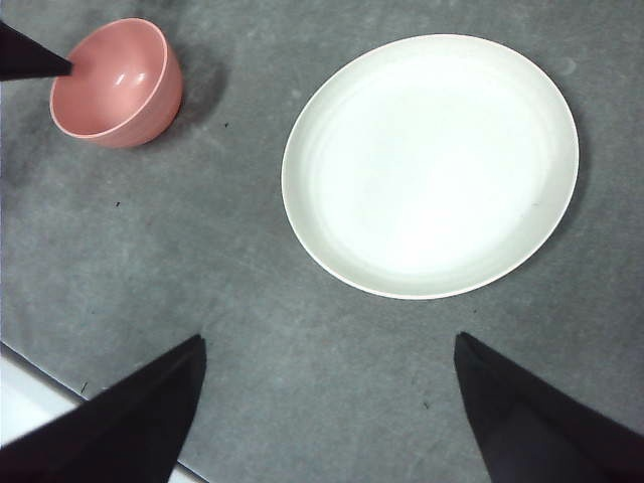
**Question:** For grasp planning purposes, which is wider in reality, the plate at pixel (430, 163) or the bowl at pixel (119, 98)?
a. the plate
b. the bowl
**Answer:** a

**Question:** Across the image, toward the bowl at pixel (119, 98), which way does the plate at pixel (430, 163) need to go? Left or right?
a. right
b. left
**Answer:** b

